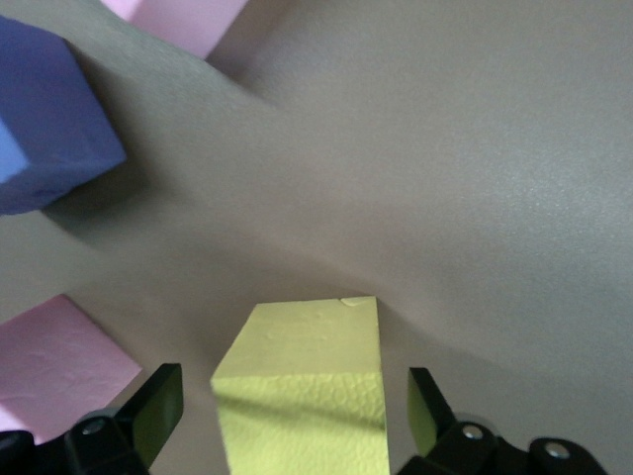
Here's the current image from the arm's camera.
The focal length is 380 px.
Estimate the real-world distance between the yellow cube near 302,381 and pixel 201,374. Roughly is fine. Write numbers in words.
ten centimetres

Distance from camera to the yellow cube near 302,381: does it exceed 5 centimetres? Return a boolean.
true

Could you estimate how far pixel 337,261 is from the camera? Roughly is fine. Write numbers in words.
eighteen centimetres

What's the spatial distance between pixel 614,237 and pixel 117,384? Roughly is fine. Write numbers in words.
twenty-four centimetres

From the camera, how far is pixel 201,374? Roughly is fine. Write numbers in words.
twenty-one centimetres

